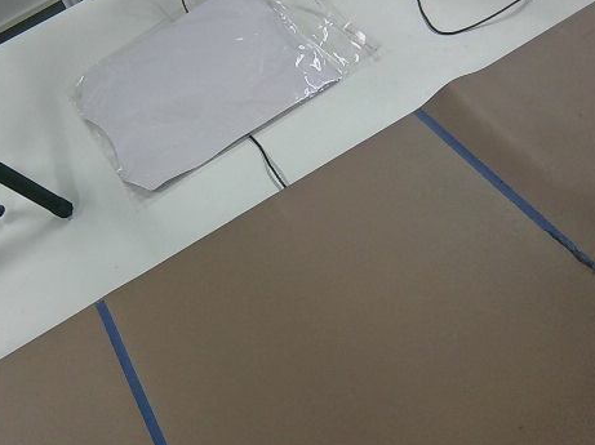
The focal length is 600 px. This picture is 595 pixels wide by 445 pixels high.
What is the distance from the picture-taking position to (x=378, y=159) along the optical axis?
644 mm

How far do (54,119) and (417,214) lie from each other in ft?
2.005

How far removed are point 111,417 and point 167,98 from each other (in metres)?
0.505

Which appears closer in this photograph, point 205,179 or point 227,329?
point 227,329

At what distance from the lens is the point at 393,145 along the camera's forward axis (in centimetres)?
65.2

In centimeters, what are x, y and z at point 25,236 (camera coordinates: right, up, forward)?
(-37.1, -1.9, 80.4)

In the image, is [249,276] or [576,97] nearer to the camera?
[249,276]

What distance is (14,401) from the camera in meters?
0.564

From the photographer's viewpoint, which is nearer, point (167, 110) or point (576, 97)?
point (576, 97)

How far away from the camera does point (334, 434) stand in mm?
499

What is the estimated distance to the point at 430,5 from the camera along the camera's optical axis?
920 millimetres

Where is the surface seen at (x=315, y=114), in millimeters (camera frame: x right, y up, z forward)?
(25, 151, 839)

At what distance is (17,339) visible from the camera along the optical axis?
0.717 m

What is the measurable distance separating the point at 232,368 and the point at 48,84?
0.659 metres

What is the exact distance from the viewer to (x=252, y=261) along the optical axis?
60.2 cm

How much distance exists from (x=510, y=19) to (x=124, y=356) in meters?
0.702

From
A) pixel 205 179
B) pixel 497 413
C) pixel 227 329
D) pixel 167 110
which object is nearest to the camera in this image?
pixel 497 413

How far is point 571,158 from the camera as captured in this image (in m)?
0.605

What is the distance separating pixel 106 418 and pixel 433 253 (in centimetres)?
33.9

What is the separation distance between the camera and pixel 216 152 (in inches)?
32.43

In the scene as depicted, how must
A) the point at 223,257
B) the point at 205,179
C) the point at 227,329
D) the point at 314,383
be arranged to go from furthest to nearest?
the point at 205,179
the point at 223,257
the point at 227,329
the point at 314,383

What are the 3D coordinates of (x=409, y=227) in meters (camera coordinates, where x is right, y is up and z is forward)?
(0.110, -0.005, 0.592)

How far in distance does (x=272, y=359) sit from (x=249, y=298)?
0.220ft
